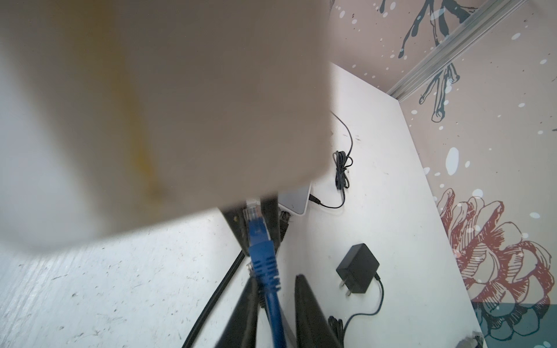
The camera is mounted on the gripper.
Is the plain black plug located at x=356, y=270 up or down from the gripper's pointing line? down
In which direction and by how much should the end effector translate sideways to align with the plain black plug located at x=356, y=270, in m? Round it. 0.10 to the right
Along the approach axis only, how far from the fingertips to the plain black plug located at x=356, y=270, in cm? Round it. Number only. 11
